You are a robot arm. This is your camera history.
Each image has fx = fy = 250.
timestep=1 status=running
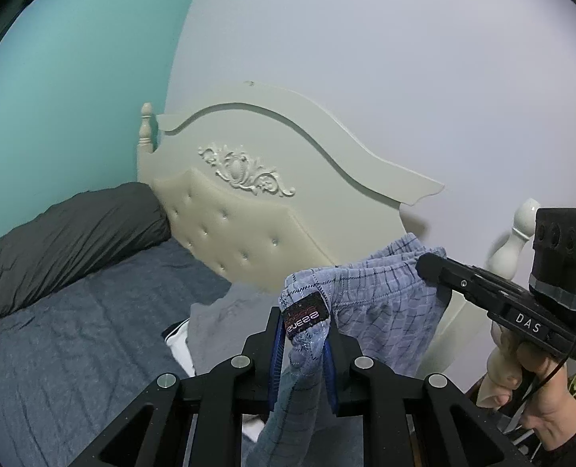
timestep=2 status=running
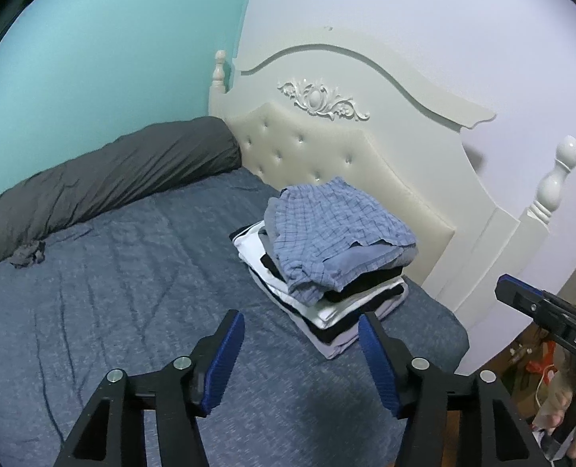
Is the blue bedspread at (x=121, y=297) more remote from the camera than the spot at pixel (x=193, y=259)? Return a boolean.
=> false
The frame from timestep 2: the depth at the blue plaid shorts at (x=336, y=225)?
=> about 0.377 meters
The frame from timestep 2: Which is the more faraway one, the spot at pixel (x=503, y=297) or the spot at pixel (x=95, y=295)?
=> the spot at pixel (x=95, y=295)
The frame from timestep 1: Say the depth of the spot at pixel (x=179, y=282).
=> about 0.760 meters
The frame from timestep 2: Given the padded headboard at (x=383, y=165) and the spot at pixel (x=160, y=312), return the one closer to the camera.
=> the spot at pixel (x=160, y=312)
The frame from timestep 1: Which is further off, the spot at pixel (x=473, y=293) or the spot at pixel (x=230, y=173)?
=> the spot at pixel (x=230, y=173)
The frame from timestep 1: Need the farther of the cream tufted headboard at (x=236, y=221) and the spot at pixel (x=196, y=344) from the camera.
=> the cream tufted headboard at (x=236, y=221)
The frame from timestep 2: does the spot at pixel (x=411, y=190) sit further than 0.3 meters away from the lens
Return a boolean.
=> true
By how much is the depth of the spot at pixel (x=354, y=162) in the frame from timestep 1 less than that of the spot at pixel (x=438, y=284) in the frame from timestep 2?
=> 0.120 meters
